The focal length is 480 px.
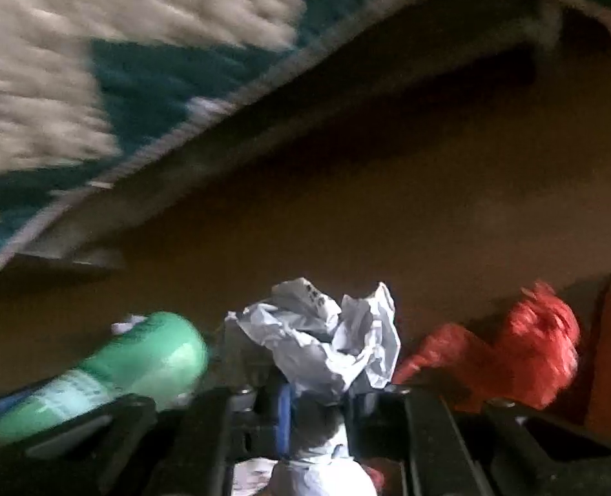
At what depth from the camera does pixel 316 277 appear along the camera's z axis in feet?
1.579

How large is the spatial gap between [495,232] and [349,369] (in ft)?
1.158

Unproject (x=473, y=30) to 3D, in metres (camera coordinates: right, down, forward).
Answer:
(0.131, -0.172, 0.333)

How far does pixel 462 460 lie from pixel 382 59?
33.4 centimetres

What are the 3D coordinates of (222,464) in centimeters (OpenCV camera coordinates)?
(-1.3, 3.4, 6.8)

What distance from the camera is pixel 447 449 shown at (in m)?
0.070

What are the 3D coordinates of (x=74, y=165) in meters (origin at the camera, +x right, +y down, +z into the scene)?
(-0.159, -0.057, 0.298)

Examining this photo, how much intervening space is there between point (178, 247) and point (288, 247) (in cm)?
14.3

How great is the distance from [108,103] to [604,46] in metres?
0.468

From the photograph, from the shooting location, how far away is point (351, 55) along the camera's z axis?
0.335 metres

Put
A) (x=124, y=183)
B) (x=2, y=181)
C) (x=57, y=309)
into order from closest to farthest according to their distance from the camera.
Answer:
(x=2, y=181) → (x=124, y=183) → (x=57, y=309)

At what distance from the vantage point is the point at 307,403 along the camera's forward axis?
116 millimetres

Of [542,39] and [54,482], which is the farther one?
[542,39]

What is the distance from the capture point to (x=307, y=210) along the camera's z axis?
0.497m

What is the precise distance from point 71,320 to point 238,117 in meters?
0.419

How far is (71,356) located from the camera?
59.9 cm

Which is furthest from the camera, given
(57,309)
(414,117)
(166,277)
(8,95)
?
(57,309)

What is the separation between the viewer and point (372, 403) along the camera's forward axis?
0.344 feet

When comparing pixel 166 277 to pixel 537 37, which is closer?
pixel 537 37

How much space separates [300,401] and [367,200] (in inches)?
14.67

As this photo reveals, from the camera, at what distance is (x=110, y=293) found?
585 mm

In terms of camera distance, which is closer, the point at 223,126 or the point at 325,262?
the point at 223,126

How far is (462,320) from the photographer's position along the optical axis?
0.420 m
